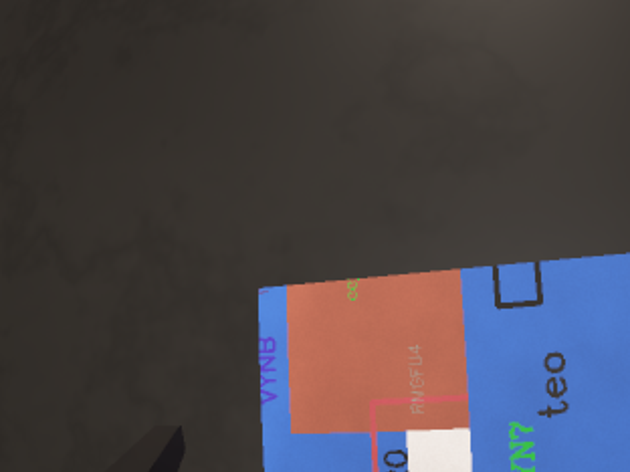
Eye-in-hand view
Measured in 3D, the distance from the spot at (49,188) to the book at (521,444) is 9 inches.
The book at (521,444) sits 7 inches from the camera.
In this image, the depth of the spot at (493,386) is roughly 7 inches.
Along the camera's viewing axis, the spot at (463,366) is 7 inches out.
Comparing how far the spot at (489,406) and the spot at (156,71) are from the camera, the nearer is the spot at (489,406).
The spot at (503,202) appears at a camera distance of 8 inches.
